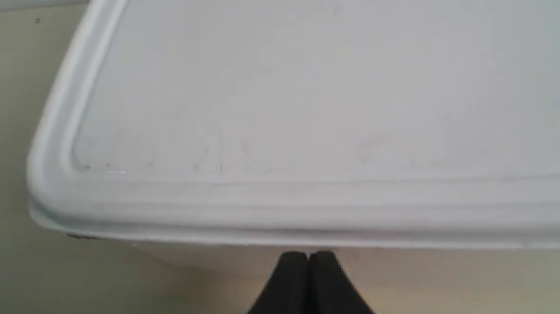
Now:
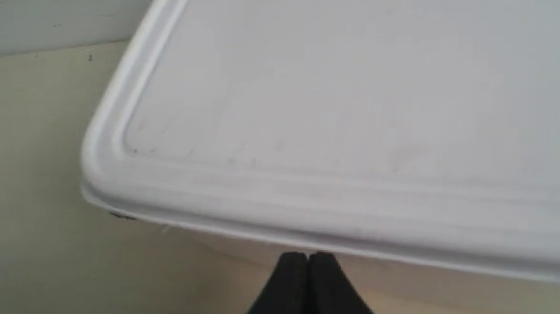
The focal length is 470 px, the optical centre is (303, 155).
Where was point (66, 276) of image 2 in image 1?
[22, 235]
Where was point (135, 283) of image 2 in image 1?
[93, 240]
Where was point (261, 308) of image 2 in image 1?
on the gripper
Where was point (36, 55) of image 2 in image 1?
out of view
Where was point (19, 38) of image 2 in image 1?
out of view
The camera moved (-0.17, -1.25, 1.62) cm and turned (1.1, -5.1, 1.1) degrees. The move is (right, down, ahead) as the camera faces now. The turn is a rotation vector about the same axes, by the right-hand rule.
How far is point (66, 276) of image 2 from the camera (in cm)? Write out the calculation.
Match in image 1: (22, 235)
Lens distortion: small
With the camera's turn undone = (22, 235) rotated by (-1.1, 5.1, -1.1) degrees = (77, 245)
Parallax in y = 245 - 276 = -31 px
Pixels from centre = 245 - 155 = 90 px
Depth = (focal length × move down - pixels from centre × move ahead) / parallax = (470 × (-1.25) - 90 × 1.62) / (-31) = (-587.5 - 145.8) / (-31) = -733.3 / (-31) = 23.7 cm
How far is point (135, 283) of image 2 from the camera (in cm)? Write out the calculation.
Match in image 1: (93, 240)
Lens distortion: small
With the camera's turn undone = (93, 240) rotated by (-1.1, 5.1, -1.1) degrees = (142, 250)
Parallax in y = 250 - 283 = -33 px
Pixels from centre = 250 - 155 = 95 px
Depth = (focal length × move down - pixels from centre × move ahead) / parallax = (470 × (-1.25) - 95 × 1.62) / (-33) = (-587.5 - 153.9) / (-33) = -741.4 / (-33) = 22.5 cm
